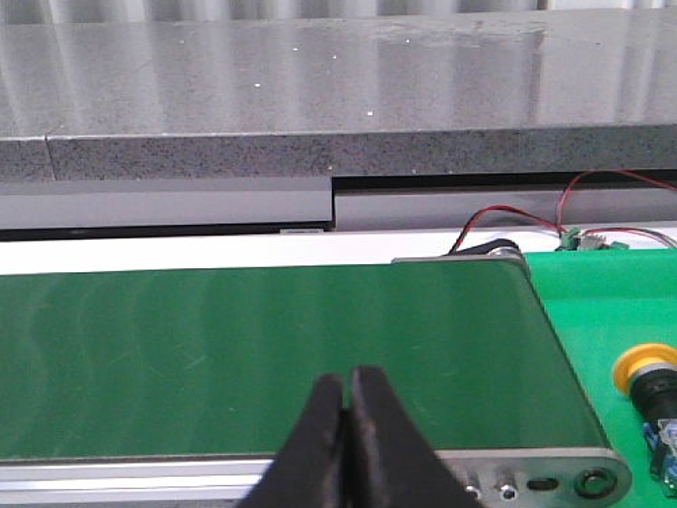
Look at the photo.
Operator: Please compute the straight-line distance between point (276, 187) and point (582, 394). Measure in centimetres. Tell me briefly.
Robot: The estimated distance from point (582, 394) to point (276, 187) is 34.3 centimetres.
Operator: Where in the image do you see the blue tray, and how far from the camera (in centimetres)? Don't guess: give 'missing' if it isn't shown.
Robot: missing
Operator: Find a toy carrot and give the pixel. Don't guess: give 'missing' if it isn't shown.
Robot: missing
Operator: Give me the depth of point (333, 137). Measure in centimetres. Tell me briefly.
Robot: Looking through the camera, point (333, 137) is about 52.7 centimetres away.
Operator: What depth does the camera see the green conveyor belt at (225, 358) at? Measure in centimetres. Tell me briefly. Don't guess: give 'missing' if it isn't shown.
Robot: The distance from the camera to the green conveyor belt at (225, 358) is 31.7 centimetres.
